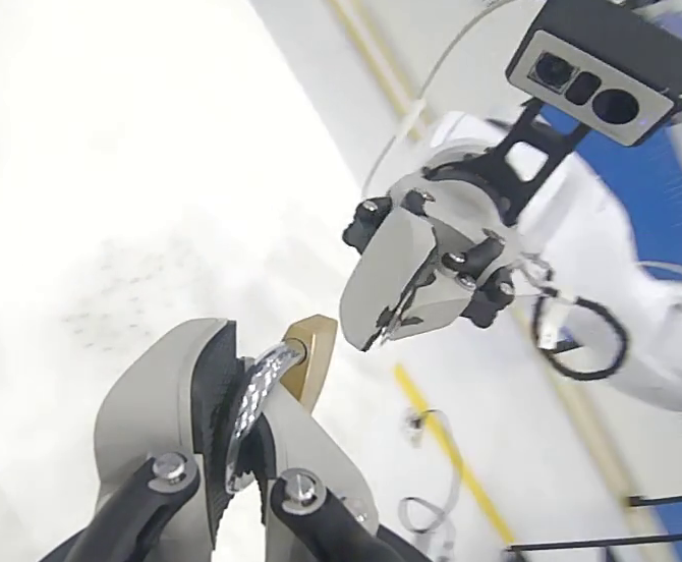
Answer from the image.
The surface at (283, 554) lies at a distance from the surface at (450, 346) of about 248 cm.
The distance from the camera to the surface at (346, 128) comes out to 251 cm.
From the look of it, the surface at (74, 388) is 28 cm from the camera.
Comparing how far the surface at (283, 554) and the surface at (646, 517) are from the camera, the nearer is the surface at (283, 554).
Seen from the camera, the surface at (79, 274) lies at a depth of 31 cm.
The surface at (81, 444) is at a depth of 27 cm.
The surface at (450, 346) has a depth from the camera of 249 cm.
